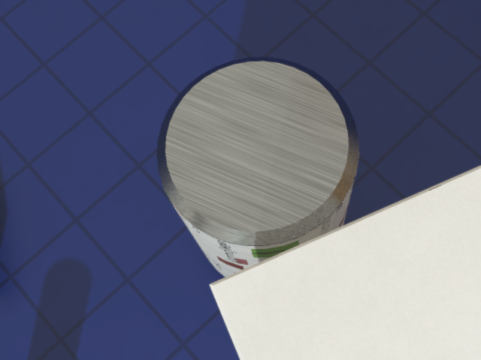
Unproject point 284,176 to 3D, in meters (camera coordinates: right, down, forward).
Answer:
(0.015, -0.001, 0.228)

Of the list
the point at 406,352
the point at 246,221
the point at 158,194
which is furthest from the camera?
the point at 158,194

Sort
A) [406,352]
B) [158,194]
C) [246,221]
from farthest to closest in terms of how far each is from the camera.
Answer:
1. [158,194]
2. [246,221]
3. [406,352]

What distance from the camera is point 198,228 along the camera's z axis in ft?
0.751

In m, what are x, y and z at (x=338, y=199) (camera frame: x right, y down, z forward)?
(0.034, 0.007, 0.227)

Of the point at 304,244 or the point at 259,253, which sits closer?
the point at 304,244

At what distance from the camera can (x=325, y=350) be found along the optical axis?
0.144 metres

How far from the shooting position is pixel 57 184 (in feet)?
1.162

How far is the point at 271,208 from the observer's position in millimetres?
225

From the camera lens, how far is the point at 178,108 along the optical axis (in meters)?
0.240

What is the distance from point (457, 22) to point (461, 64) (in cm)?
2.7

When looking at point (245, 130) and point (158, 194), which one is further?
point (158, 194)

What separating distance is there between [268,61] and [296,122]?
0.028 meters

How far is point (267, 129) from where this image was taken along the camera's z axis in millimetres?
235

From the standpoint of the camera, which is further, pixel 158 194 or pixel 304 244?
pixel 158 194

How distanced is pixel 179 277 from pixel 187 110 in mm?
120

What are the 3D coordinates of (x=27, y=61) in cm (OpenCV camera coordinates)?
(-12.5, -7.0, 38.1)

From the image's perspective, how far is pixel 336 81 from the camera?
36.0 cm

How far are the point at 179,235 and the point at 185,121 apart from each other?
0.371 ft

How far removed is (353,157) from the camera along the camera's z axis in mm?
231

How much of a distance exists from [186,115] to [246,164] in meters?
0.030

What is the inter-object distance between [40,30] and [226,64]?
18.7cm

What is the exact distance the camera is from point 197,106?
0.240 metres
